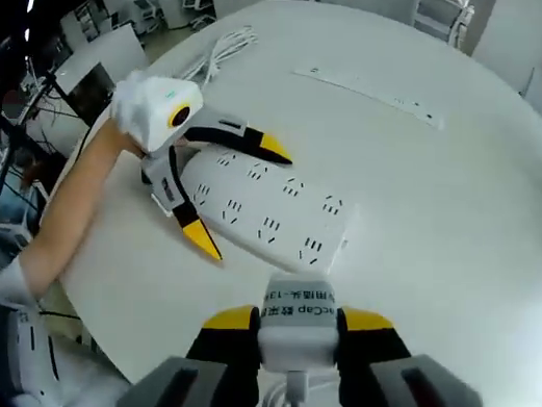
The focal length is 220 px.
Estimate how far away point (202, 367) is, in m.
0.055
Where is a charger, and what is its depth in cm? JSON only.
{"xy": [300, 326], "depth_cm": 8.5}
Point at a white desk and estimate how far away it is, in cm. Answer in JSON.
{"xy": [456, 206], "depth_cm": 25.8}
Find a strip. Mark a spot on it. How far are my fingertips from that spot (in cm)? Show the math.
Where the fingertips would meet: pixel (317, 302), depth ≈ 12.8 cm
Strip: pixel (262, 208), depth ≈ 22.4 cm
Forward = object depth - fingertip depth = 22.4 - 12.8 = 9.6 cm
Right of the fingertips ≈ -4.9 cm
Down from the fingertips ≈ -6.0 cm
Distance = sqrt(forward^2 + right^2 + down^2) = sqrt(9.6^2 + (-4.9)^2 + (-6.0)^2) = 12.3 cm
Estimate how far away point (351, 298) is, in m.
0.221
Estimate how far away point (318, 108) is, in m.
0.315
